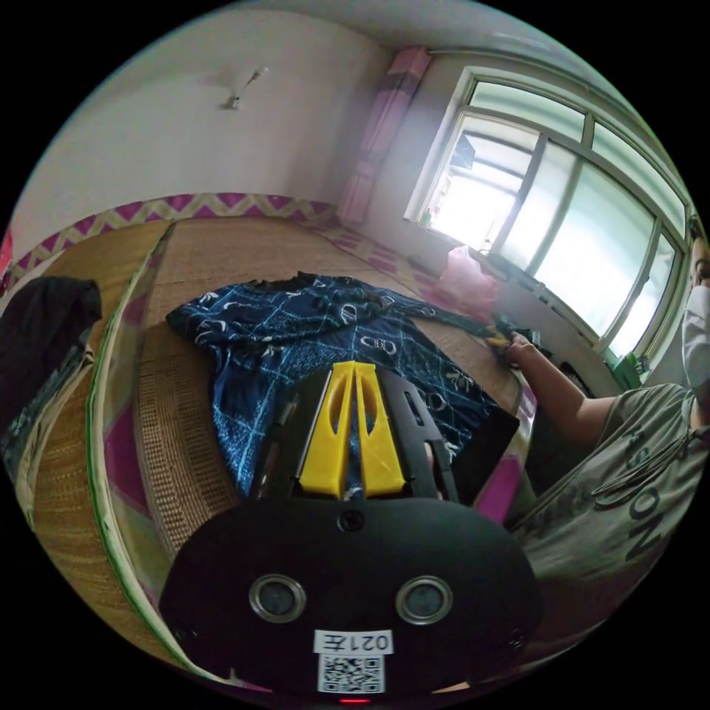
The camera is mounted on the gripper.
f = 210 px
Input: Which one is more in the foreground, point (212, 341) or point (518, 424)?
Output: point (212, 341)
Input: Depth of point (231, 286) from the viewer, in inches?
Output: 20.8 in
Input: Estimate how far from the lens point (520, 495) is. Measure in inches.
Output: 14.6 in
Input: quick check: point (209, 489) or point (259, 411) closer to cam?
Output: point (209, 489)
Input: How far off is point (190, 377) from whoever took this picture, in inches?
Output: 12.8 in
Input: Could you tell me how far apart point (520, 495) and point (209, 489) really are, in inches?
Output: 26.3 in
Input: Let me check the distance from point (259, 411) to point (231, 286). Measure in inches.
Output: 16.8 in
